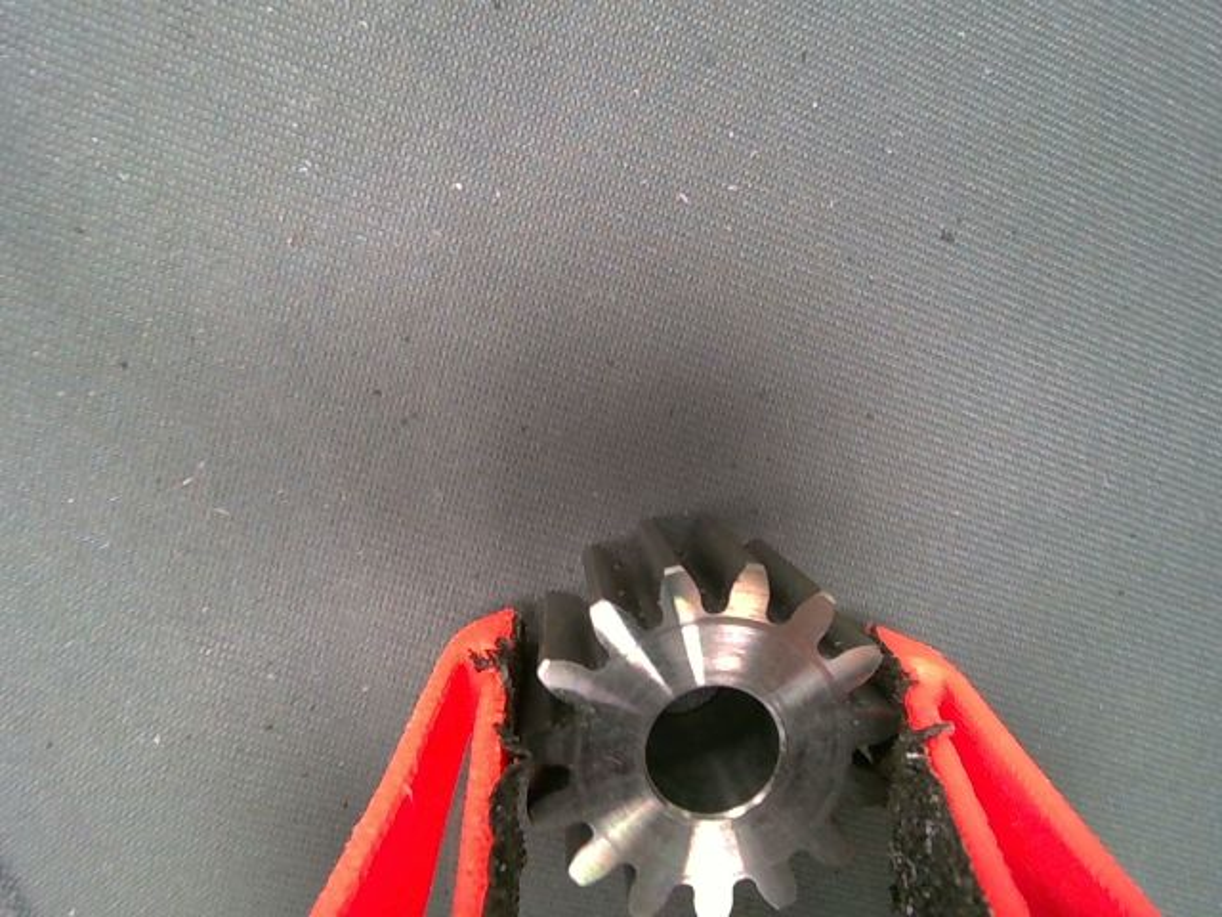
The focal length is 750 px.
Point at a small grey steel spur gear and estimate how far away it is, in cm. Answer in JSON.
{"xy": [711, 673], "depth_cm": 7.7}
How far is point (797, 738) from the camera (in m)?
0.079
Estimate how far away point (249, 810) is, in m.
0.103
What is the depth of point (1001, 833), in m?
0.070
